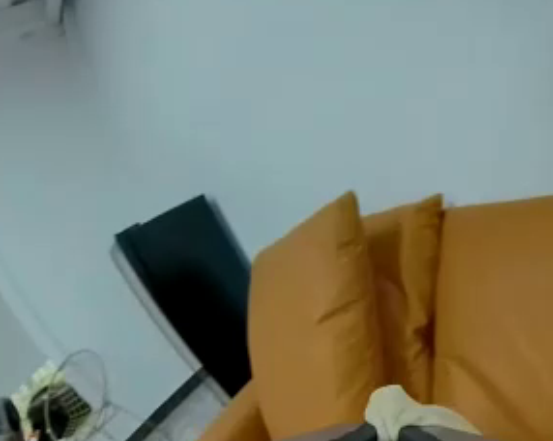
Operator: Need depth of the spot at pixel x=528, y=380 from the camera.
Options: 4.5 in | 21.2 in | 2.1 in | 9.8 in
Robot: 9.8 in
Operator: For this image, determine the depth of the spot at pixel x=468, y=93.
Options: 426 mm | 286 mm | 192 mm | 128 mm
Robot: 426 mm
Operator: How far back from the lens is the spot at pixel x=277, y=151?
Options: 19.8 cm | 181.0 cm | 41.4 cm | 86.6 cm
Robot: 86.6 cm
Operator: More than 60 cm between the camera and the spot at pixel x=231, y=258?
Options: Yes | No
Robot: Yes
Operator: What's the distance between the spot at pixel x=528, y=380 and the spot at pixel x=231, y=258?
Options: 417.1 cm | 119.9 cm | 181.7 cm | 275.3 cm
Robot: 119.9 cm
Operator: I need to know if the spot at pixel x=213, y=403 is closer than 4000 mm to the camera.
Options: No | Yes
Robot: Yes
